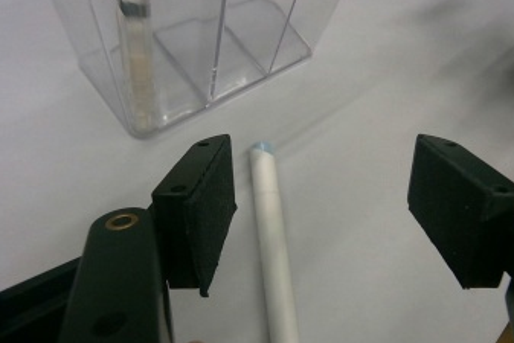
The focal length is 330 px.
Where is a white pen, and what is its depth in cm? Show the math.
Location: (273, 243)
Edge pixels: (260, 251), (285, 248)
Span in the image = √((285 − 260)² + (251 − 248)²) = 25 px
Real span ≈ 1.2 cm
Distance from the camera = focal length × real span / span in the image = 330 × 1.2 / 25 = 15.8 cm
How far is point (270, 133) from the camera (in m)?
0.191
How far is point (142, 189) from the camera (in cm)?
15.8
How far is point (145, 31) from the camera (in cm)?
10.9
